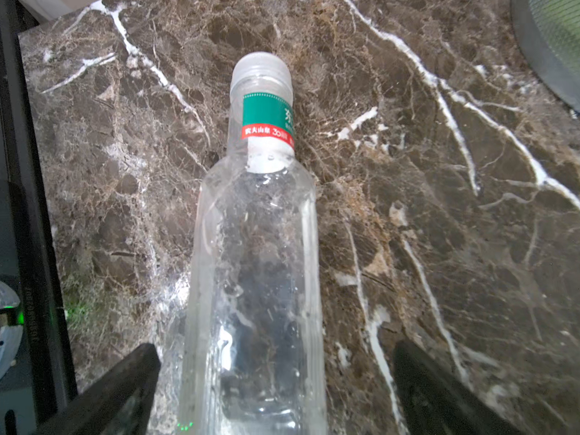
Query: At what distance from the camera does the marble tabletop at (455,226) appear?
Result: 16.9 cm
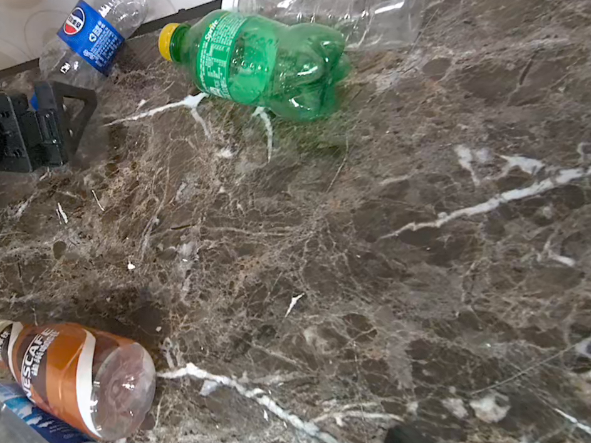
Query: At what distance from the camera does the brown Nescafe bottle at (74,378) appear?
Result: 23.1 cm
